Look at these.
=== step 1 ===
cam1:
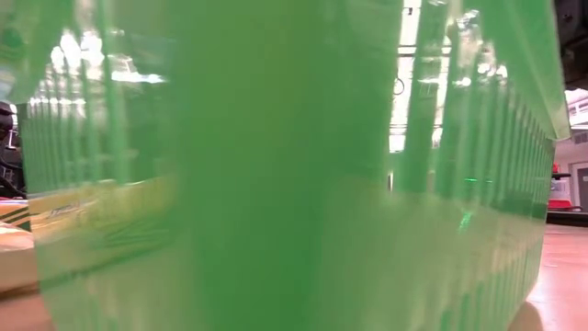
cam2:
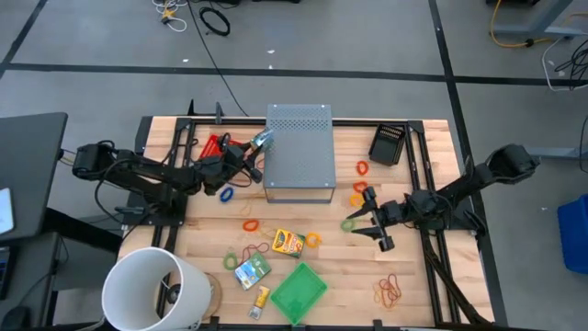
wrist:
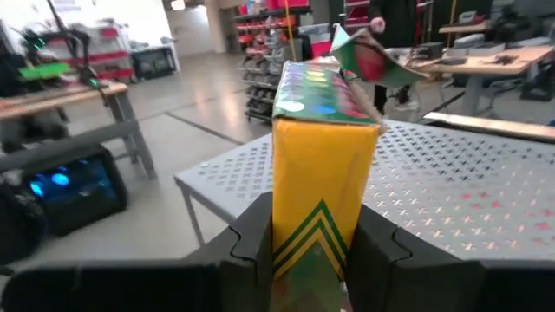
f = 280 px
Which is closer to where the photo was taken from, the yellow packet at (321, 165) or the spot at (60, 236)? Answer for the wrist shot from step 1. yellow packet at (321, 165)
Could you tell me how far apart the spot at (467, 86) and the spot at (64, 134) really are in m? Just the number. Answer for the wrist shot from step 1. 3.38
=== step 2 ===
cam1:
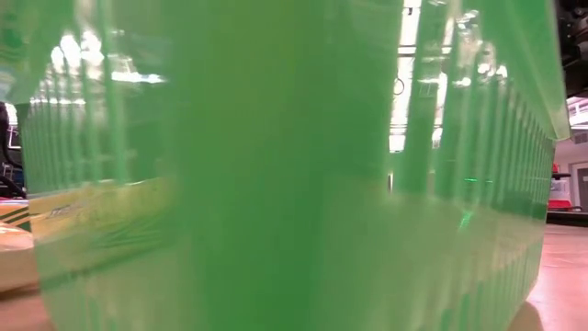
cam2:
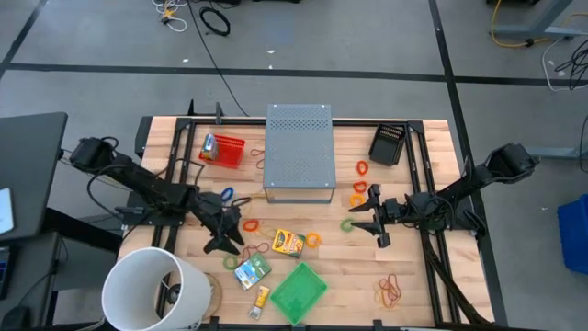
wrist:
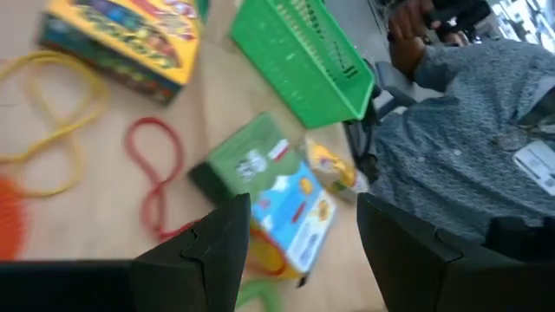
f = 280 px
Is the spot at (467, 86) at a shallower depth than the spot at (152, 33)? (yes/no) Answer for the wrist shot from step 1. Yes.
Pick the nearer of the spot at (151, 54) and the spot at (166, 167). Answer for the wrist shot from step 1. spot at (166, 167)
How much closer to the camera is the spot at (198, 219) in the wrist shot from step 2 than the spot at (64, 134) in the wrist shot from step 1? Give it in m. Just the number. 2.45
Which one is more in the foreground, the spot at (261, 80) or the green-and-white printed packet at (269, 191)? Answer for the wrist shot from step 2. green-and-white printed packet at (269, 191)
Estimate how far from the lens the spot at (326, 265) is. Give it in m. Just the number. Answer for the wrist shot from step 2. 0.23
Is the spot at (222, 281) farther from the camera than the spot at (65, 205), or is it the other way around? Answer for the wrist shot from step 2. spot at (65, 205)
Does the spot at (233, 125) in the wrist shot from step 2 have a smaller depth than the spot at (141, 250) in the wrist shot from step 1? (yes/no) Yes.
